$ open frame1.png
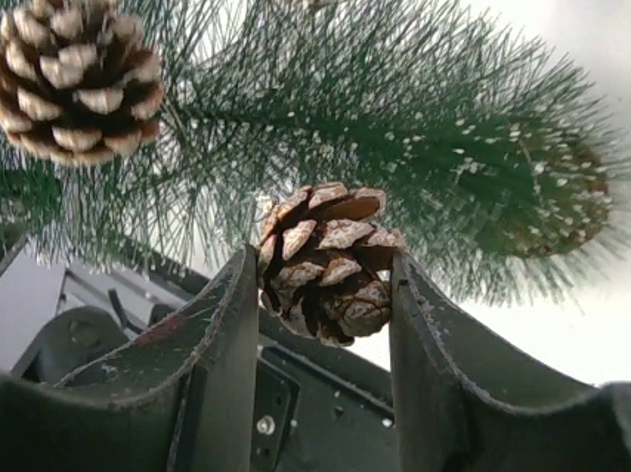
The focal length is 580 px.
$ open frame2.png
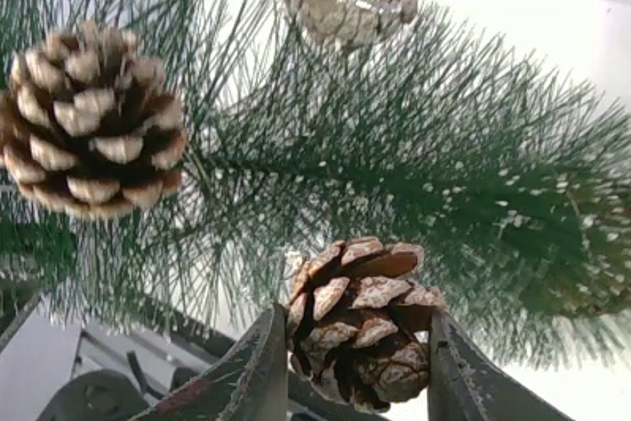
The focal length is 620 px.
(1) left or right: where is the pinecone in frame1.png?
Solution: left
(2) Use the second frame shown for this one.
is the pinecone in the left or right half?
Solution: left
